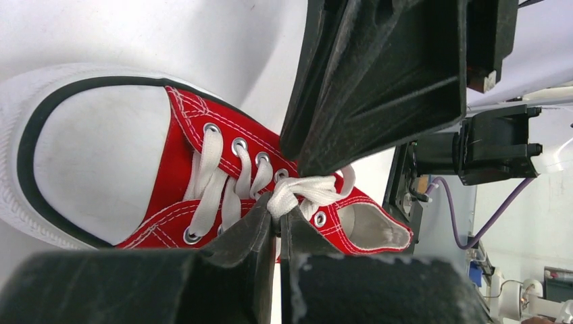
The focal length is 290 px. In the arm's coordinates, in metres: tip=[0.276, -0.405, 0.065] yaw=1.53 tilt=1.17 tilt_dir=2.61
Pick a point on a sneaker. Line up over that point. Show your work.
Sneaker: at (140, 165)
Spot straight below the gripper: (218, 194)
Gap right in the picture: about -0.065 m
Gap up in the picture: about 0.013 m
Picture right, in the arm's axes = (cos(yaw), sin(yaw)) = (cos(1.53), sin(1.53)) = (0.041, 0.999)
Picture up, in the arm's axes = (-sin(yaw), cos(yaw)) = (-0.999, 0.041)
Move = gap right * picture right + gap up * picture up = -0.065 * (0.041, 0.999) + 0.013 * (-0.999, 0.041) = (-0.016, -0.064) m
Target = tip + move = (0.276, -0.405) + (-0.016, -0.064) = (0.260, -0.469) m
Length of the move = sqrt((-0.016)^2 + (-0.064)^2) = 0.066 m
Lined up before the move (within 0.02 m)? 0.066 >= 0.02, so no
